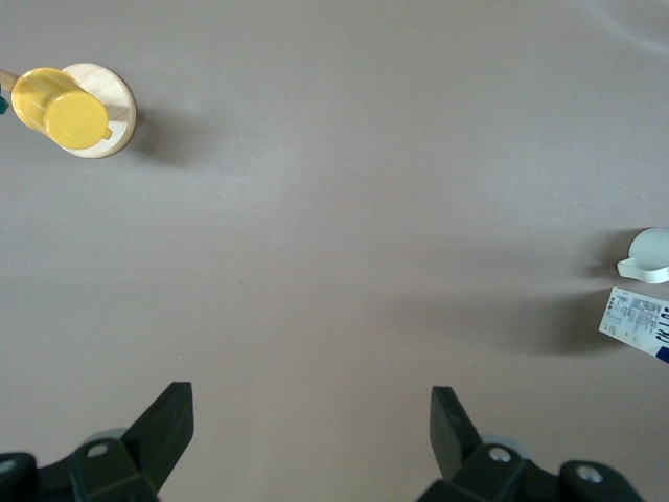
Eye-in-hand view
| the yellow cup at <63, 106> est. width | 63 mm. |
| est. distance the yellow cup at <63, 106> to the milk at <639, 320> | 746 mm. |
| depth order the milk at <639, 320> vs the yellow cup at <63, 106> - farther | The milk. |
